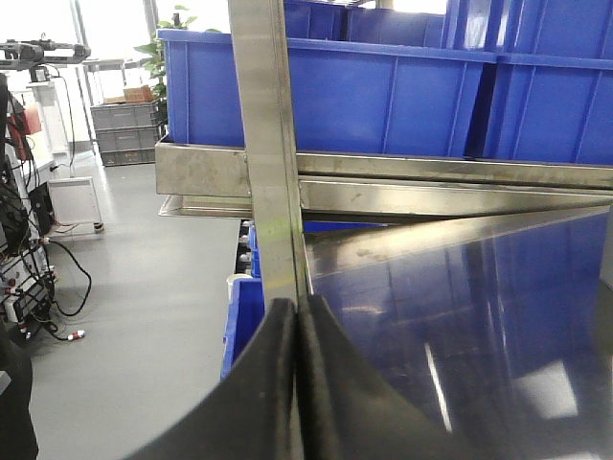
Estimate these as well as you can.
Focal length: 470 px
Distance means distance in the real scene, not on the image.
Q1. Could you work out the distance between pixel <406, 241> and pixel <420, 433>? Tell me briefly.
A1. Around 52.9cm.

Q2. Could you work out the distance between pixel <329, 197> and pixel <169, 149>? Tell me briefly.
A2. Around 22.7cm.

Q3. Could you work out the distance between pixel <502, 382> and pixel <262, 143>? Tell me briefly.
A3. Around 41.0cm.

